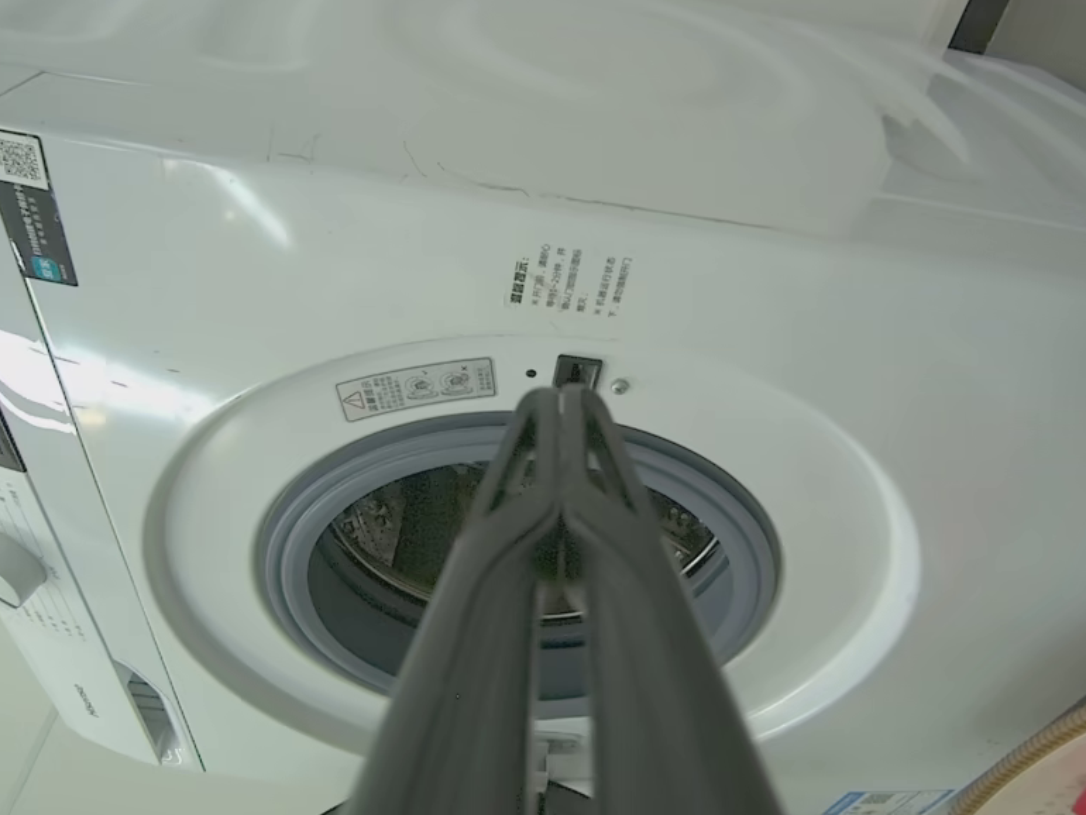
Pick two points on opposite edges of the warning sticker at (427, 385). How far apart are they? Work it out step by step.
Physical size ~ 8.1 cm
Edges: (339, 402), (493, 374)
Size in the image = sqrt((493 - 339)**2 + (402 - 374)**2) = 157 px
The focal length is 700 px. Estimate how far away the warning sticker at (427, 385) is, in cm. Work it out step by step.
Depth = focal length * physical size / size in the image = 700 * 8.1 / 157 = 36.1 cm
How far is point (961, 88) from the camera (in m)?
0.591
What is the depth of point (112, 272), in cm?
28.5
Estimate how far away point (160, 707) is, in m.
0.542
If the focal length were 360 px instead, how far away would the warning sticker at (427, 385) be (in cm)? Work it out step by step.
Depth = focal length * physical size / size in the image = 360 * 8.1 / 157 = 18.6 cm
